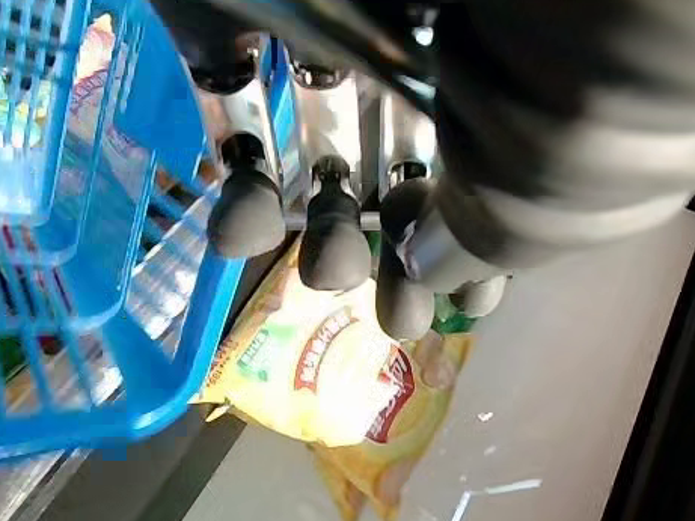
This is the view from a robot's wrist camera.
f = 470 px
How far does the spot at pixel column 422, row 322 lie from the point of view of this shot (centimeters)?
About 13.0 cm
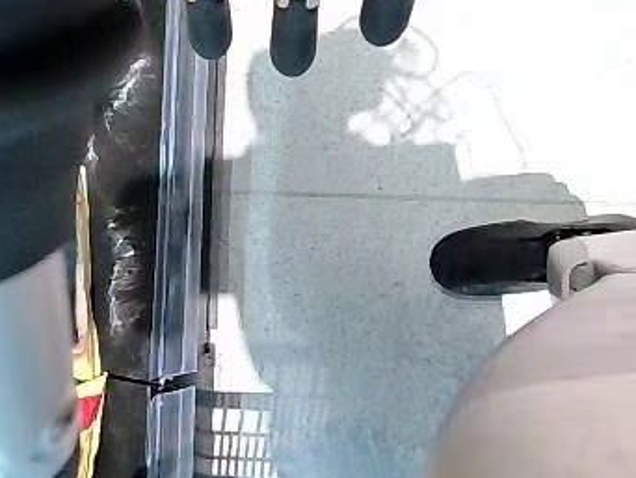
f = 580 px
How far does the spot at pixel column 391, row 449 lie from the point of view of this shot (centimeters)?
About 64.9 cm
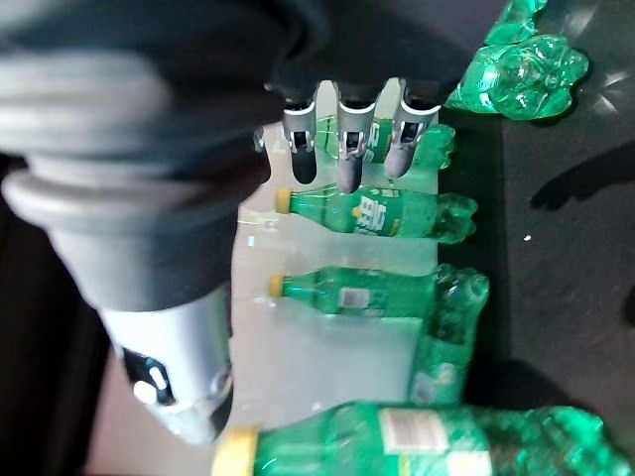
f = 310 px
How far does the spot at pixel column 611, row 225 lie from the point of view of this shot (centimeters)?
About 22.1 cm
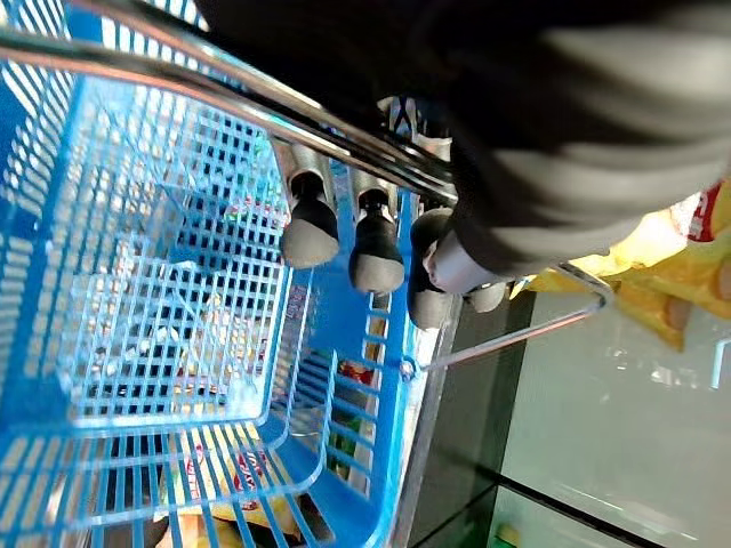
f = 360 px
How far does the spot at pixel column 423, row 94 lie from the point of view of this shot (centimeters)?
About 6.7 cm
